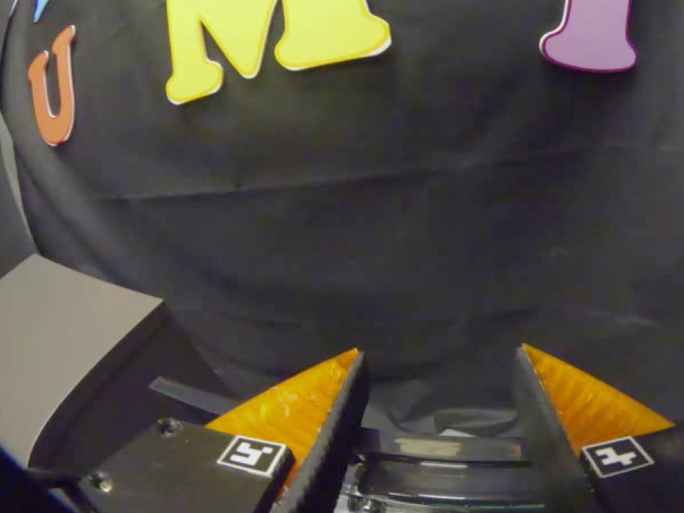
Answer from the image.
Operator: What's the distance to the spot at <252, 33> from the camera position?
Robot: Approximately 37.7cm.
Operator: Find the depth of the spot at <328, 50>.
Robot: About 36.9cm.
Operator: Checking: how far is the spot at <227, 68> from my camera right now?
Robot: Maybe 41.9cm.
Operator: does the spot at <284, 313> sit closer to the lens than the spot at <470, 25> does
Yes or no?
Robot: no
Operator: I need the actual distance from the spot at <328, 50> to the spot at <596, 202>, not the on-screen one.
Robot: About 42.9cm apart.
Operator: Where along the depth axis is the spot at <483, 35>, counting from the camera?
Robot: Estimated at 31.6cm.
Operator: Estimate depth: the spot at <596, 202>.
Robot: 41.2cm from the camera.
